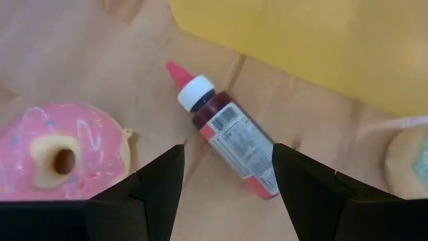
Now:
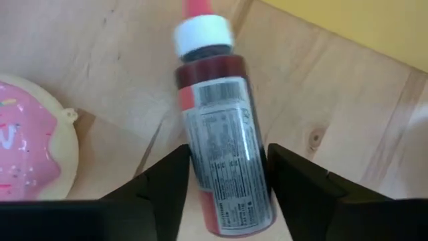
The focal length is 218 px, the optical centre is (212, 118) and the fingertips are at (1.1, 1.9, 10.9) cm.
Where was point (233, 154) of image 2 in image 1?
[251, 146]
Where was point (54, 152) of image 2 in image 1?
[122, 154]
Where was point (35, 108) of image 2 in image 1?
[110, 125]
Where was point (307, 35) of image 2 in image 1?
[282, 79]
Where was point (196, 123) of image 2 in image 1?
[221, 142]
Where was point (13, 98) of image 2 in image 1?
[99, 118]
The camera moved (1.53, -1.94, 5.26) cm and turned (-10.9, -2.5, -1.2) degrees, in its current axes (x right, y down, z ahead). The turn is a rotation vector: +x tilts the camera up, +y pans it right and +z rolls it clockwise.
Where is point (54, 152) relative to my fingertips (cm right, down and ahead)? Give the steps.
Match in image 1: (122, 154)
Lens distortion: small
Corrected for the turn = (122, 154) rotated by (10.9, 2.5, 1.2) degrees = (134, 110)
Disparity in x = 134 − 54 = 80 px
Pixels from centre = 134 − 212 = -78 px
Depth = (focal length × move right − pixels from centre × move ahead) / disparity = (218 × 1.53 − (-78) × 5.26) / 80 = (333.54 − (-410.28)) / 80 = 743.82 / 80 = 9.3 cm
Right of the camera ≈ -6.9 cm
Down from the camera ≈ 1.5 cm
Offset = (right, down, depth) − fingertips = (-6.9, 1.5, 9.3) − (1.1, 1.9, 10.9) = (-8.0, -0.4, -1.6) cm
Between the fingers? no
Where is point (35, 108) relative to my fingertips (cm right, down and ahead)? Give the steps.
Match in image 1: (110, 125)
Lens distortion: small
Corrected for the turn = (110, 125) rotated by (10.9, 2.5, 1.2) degrees = (120, 81)
Disparity in x = 120 − 35 = 85 px
Pixels from centre = 120 − 212 = -92 px
Depth = (focal length × move right − pixels from centre × move ahead) / disparity = (218 × 1.53 − (-92) × 5.26) / 85 = (333.54 − (-483.92)) / 85 = 817.46 / 85 = 9.6 cm
Right of the camera ≈ -8.0 cm
Down from the camera ≈ -0.4 cm
Offset = (right, down, depth) − fingertips = (-8.0, -0.4, 9.6) − (1.1, 1.9, 10.9) = (-9.1, -2.3, -1.3) cm
Between the fingers? no
